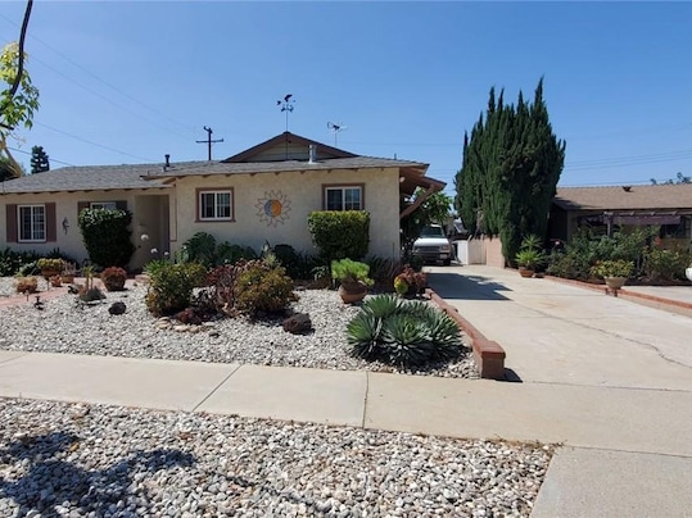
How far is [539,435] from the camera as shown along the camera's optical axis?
12.1ft

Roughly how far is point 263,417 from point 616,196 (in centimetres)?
2451

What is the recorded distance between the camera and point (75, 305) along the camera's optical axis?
30.4 ft

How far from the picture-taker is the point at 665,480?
3.00 meters

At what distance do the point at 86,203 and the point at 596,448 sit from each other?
18.3m

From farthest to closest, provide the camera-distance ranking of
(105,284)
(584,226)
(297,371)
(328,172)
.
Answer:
(584,226)
(328,172)
(105,284)
(297,371)

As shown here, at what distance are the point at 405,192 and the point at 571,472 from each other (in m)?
15.4

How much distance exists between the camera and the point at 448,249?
2374 centimetres

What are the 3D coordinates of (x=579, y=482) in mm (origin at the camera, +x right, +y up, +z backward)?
(1646, -1576, -2986)

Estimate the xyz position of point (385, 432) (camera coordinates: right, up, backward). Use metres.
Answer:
(0.35, -1.51, -3.75)

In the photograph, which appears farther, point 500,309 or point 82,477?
point 500,309

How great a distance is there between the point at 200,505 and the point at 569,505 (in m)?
2.34

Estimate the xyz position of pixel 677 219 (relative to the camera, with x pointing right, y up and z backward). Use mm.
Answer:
(13963, 1653, -17709)

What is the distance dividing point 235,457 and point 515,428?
2411 millimetres

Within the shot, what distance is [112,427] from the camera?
386 centimetres

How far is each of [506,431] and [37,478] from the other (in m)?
3.61

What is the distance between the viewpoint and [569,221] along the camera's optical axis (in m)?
21.4

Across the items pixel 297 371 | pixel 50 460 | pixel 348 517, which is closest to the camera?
pixel 348 517

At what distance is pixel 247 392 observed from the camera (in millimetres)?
4723

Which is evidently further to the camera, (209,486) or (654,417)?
(654,417)

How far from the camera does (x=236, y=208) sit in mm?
14163

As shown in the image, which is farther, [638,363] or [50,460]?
[638,363]

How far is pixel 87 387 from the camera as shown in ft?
16.1
